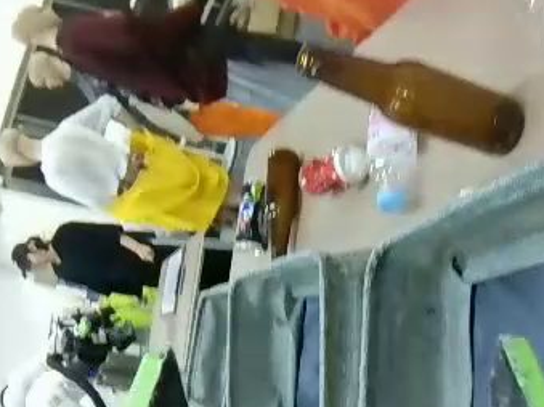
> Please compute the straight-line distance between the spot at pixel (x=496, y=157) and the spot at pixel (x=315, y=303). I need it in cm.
approximately 37.6 cm
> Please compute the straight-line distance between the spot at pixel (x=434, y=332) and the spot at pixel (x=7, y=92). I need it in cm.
approximately 578.0 cm
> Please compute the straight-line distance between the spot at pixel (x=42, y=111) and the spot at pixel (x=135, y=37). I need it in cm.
approximately 400.7 cm
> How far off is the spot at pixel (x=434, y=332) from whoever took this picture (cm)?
approximately 47.9 cm
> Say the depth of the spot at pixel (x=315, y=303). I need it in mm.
approximately 779 mm
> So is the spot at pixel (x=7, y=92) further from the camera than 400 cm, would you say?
yes
